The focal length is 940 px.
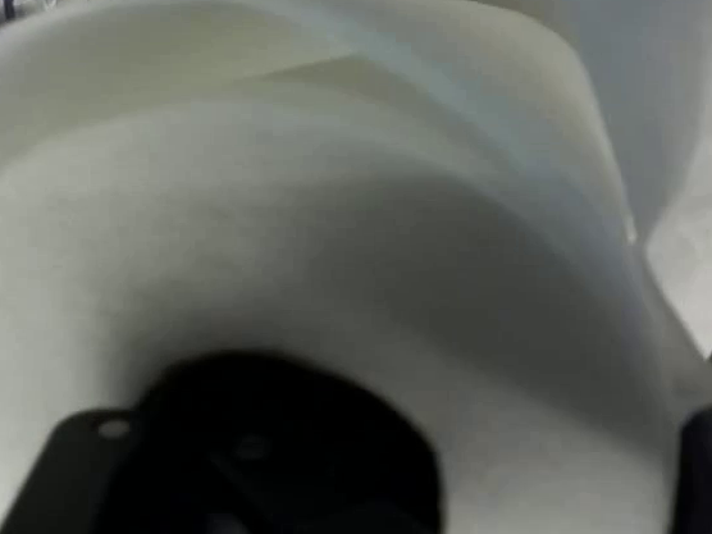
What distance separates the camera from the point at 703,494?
123 mm

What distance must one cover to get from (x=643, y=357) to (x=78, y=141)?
83mm

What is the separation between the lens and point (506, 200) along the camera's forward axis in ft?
0.403

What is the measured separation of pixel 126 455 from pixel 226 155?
1.62 inches

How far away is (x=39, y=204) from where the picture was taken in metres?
0.133

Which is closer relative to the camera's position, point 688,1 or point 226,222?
point 226,222

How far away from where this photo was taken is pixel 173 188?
0.129m

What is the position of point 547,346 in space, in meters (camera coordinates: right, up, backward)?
(0.027, -0.011, -0.131)

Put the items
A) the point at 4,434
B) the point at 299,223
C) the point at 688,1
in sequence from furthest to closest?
the point at 688,1 → the point at 4,434 → the point at 299,223

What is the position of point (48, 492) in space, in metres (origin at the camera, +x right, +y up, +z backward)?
(-0.036, -0.026, -0.109)

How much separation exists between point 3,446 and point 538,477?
0.276 feet

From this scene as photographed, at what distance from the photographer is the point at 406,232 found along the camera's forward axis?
0.126m

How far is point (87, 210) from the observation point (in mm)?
132

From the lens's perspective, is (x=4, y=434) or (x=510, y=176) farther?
(x=4, y=434)

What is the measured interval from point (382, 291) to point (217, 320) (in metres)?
0.025

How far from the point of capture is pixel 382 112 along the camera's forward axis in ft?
0.399

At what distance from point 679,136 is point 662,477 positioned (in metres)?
0.264

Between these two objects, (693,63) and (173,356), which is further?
(693,63)

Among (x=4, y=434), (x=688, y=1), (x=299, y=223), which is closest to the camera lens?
(x=299, y=223)

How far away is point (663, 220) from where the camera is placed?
1.255 ft

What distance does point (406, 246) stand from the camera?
12.7 centimetres

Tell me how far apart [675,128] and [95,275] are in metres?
0.292

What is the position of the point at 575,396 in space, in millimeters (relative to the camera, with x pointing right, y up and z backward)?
(31, -18, -133)
